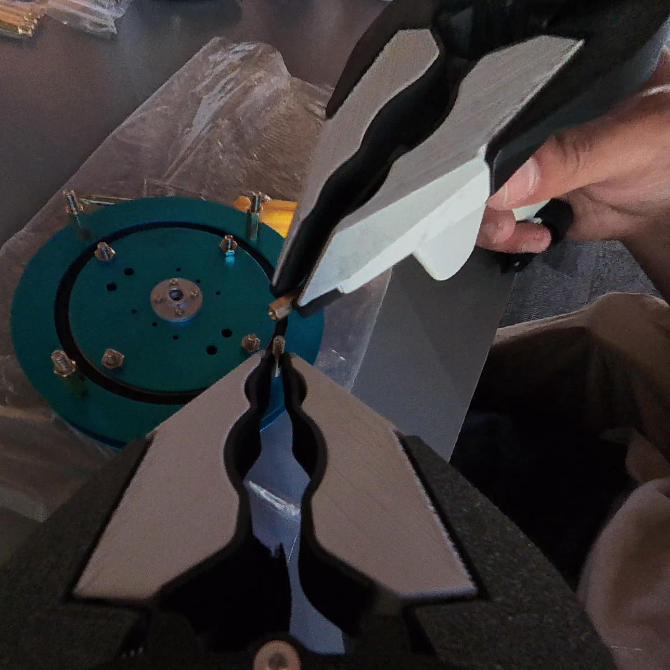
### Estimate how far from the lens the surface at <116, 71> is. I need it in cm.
27.8 centimeters

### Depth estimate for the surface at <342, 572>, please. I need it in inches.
2.5 inches

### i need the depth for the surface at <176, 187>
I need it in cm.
23.1 centimeters

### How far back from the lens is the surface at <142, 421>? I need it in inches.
5.3 inches

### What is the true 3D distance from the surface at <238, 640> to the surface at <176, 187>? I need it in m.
0.217 meters

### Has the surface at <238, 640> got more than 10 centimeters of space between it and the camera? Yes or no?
yes

